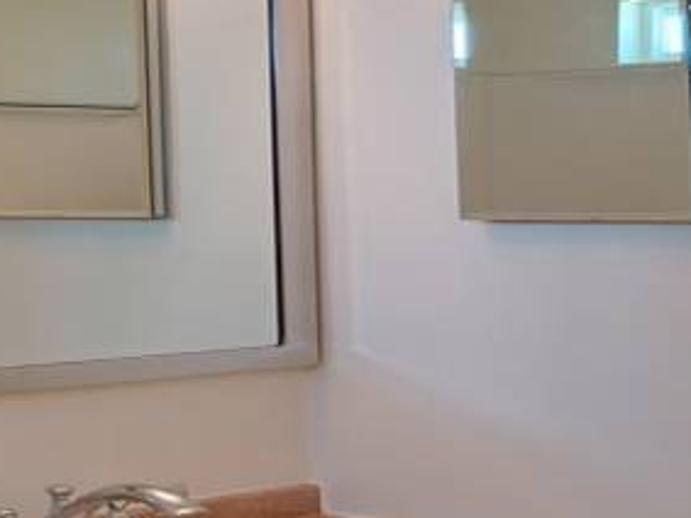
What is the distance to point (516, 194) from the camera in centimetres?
232

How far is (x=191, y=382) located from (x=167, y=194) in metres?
0.22

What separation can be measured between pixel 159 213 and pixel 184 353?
0.16 meters

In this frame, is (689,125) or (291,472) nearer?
(689,125)

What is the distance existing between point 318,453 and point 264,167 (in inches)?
13.7

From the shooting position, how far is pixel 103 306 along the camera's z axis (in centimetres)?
239

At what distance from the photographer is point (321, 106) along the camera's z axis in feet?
8.41

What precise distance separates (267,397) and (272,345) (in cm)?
6

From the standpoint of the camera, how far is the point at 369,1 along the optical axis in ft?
8.18

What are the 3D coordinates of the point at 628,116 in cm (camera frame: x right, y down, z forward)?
(29, -15, 221)

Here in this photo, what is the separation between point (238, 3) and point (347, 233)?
0.30m

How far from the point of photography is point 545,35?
2.26 metres

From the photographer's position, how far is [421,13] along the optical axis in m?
2.43

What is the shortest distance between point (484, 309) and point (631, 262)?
21 centimetres

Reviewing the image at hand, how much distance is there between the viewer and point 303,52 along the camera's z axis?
2.55 metres

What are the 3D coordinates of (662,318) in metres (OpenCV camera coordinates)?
(0.32, 0.06, 2.23)

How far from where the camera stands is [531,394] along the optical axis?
2350 millimetres

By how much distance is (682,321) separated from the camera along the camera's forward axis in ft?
7.25

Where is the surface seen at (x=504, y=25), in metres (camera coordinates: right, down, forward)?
(0.17, -0.25, 2.30)

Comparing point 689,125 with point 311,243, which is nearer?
point 689,125
